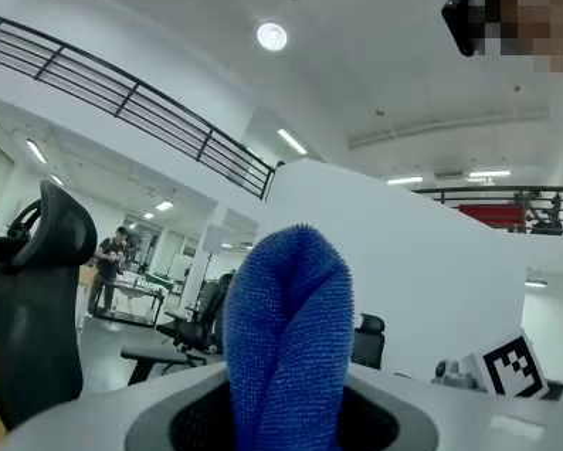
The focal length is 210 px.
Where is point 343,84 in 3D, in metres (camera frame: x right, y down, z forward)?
(1.477, -3.424, 4.686)

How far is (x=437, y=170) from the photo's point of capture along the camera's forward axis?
589.0 centimetres

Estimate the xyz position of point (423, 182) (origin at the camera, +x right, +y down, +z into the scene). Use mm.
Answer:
(4578, -1518, 6275)

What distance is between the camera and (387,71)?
3.951 metres

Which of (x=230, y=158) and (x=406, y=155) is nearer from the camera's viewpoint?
(x=230, y=158)

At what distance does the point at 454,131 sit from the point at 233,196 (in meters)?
5.493

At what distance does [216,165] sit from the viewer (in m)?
3.917

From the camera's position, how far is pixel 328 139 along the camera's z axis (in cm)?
606.9

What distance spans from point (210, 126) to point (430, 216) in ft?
12.320

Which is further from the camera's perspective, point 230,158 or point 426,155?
point 426,155

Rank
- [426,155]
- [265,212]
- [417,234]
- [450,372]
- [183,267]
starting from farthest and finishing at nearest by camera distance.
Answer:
[183,267], [426,155], [265,212], [417,234], [450,372]

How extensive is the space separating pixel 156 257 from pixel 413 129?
8117mm

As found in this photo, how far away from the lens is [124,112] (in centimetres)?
275.5

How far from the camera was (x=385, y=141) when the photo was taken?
5.755 metres

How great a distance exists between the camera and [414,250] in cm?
204.1

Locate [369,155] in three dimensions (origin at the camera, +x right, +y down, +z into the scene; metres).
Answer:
(2.802, -2.306, 6.585)

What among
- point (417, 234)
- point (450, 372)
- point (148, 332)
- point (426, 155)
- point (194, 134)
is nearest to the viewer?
point (450, 372)

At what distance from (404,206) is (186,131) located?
3506 mm

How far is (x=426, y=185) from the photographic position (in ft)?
20.546

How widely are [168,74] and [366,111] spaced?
183.16 inches

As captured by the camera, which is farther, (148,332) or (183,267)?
(183,267)

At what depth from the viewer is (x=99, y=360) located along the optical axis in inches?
54.22

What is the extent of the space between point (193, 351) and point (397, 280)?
106.70 inches
